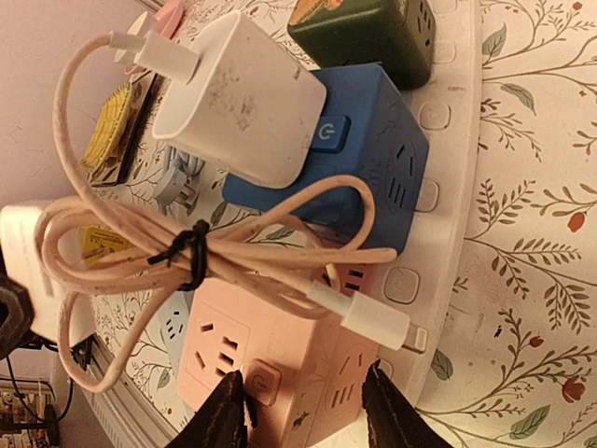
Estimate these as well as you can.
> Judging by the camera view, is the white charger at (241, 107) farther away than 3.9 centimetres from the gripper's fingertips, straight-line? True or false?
True.
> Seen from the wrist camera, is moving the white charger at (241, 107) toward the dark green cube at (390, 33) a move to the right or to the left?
Right.
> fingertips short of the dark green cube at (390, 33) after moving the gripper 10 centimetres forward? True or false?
False.
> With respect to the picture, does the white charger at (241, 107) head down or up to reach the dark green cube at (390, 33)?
Up.
